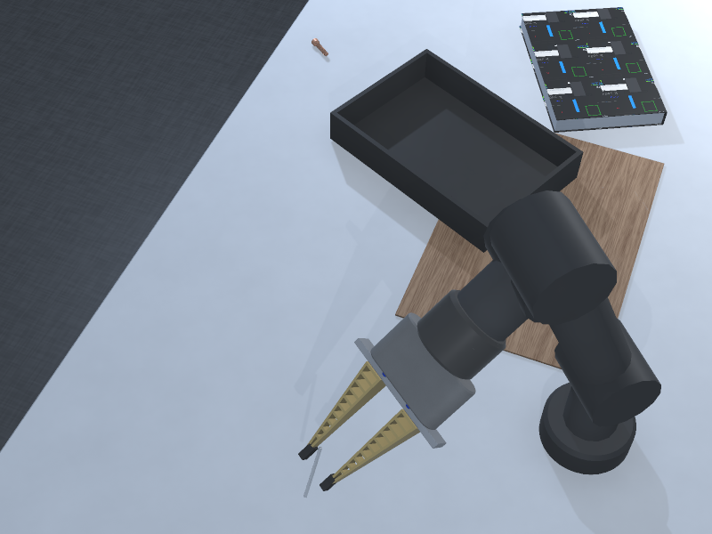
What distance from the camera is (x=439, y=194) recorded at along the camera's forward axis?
1.265m

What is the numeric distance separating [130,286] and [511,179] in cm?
46.1

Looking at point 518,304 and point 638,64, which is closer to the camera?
point 518,304

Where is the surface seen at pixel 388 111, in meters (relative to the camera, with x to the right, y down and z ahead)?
(0.041, -0.194, 1.400)

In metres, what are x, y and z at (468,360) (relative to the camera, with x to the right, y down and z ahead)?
(0.089, 0.074, 0.891)

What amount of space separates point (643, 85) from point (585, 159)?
14.1 centimetres

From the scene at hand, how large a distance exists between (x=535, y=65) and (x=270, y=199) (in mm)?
407

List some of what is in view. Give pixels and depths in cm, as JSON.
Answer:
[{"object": "book", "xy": [591, 70], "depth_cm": 143.1}]

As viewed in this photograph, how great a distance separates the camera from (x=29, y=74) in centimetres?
248.4

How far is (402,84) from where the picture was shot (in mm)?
1411

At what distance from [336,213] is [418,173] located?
106 millimetres

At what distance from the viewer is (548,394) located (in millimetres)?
1152

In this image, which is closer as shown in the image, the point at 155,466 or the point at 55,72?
the point at 155,466

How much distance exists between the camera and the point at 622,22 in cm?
149.2

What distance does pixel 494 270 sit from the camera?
0.885 meters

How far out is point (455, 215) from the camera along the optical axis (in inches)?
49.80

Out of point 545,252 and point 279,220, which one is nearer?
point 545,252

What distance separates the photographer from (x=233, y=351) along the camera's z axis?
3.860 ft
